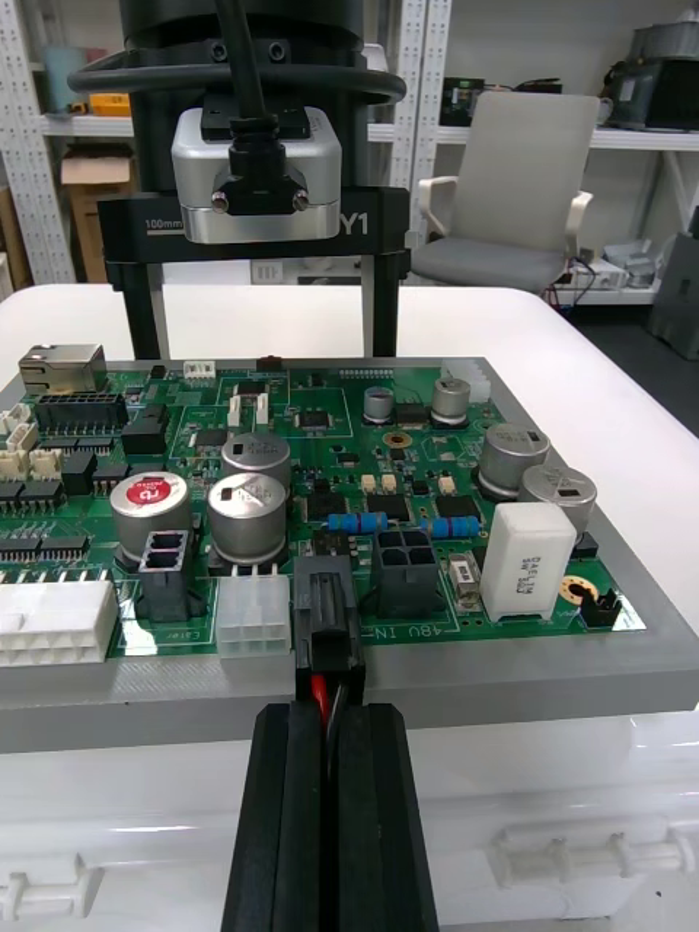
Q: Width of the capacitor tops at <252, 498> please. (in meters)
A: 0.017
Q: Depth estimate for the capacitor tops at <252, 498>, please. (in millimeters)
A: 133
